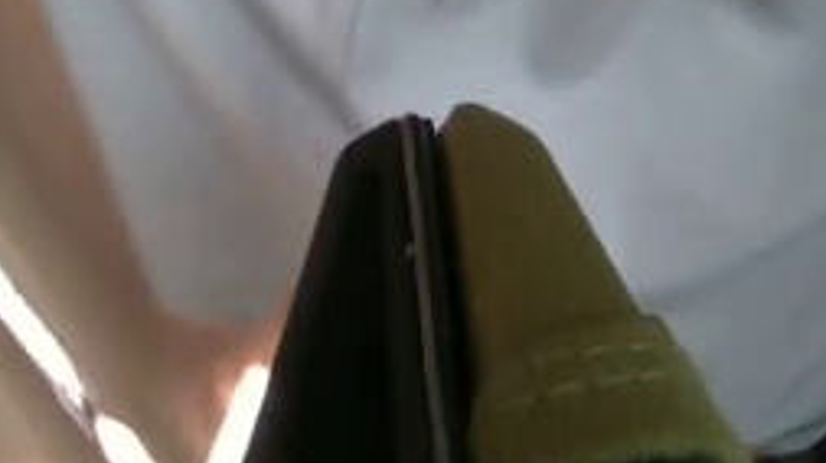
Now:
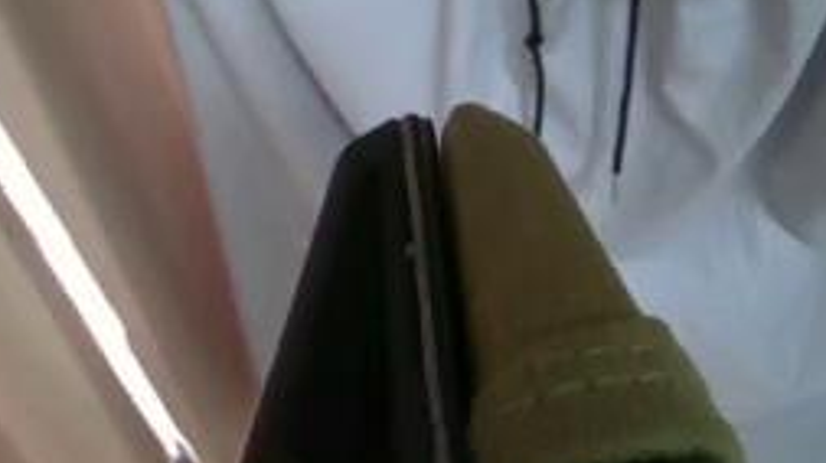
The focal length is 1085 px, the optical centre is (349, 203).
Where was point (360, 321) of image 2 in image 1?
on the gripper
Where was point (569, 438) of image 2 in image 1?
on the gripper
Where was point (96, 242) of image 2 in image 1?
out of view
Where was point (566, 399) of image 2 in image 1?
on the gripper
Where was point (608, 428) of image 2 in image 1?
on the gripper
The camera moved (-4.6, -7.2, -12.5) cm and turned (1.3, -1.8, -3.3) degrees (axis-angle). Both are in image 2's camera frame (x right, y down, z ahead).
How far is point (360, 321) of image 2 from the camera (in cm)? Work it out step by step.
In image 1: it moves with the camera, so can't triangulate
Depth ≈ 9.9 cm
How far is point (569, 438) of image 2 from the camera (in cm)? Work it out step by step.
In image 1: it moves with the camera, so can't triangulate
Depth ≈ 8.2 cm
